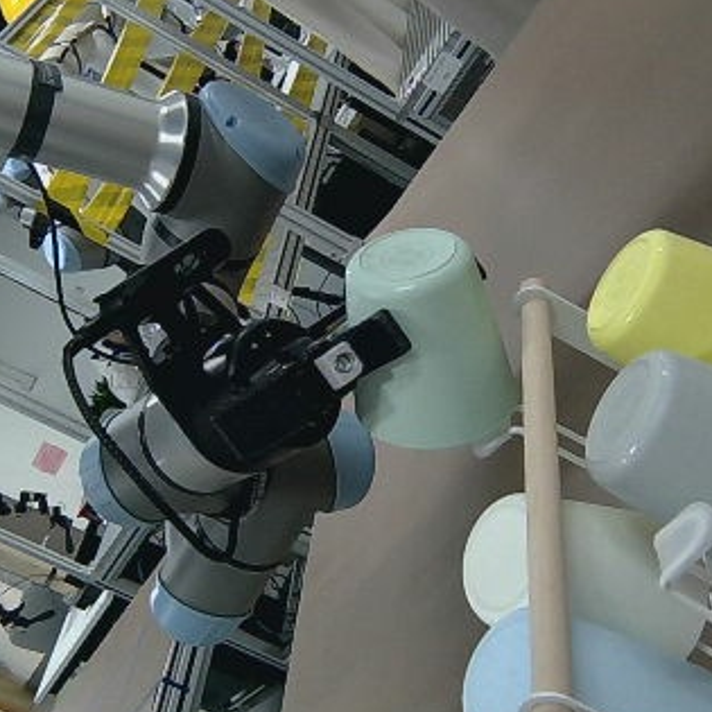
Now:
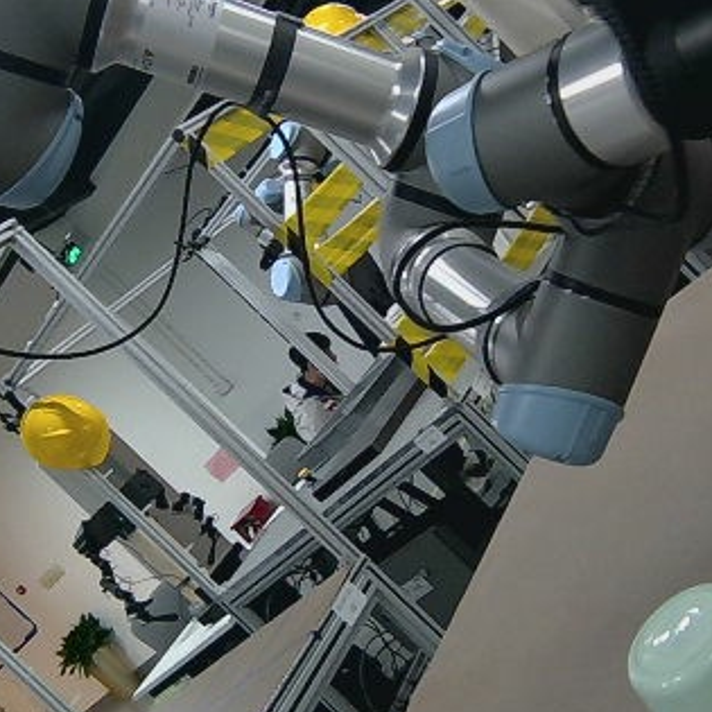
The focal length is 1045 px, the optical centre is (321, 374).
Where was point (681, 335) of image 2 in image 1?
[441, 193]
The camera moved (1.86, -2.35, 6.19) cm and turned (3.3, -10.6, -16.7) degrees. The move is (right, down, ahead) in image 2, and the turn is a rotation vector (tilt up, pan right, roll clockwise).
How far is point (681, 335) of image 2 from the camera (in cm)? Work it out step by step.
In image 1: (441, 193)
Lens distortion: small
With the camera's turn undone = (441, 193) rotated by (-3.3, 10.6, 16.7) degrees = (680, 319)
Parallax in y = 319 - 335 = -16 px
Pixels from centre = 319 - 374 = -55 px
Depth = (focal length * move down - pixels from centre * move ahead) / parallax = (1045 * (-2.35) - (-55) * 6.19) / (-16) = (-2455.75 - (-340.45)) / (-16) = -2115.3 / (-16) = 132.2 cm
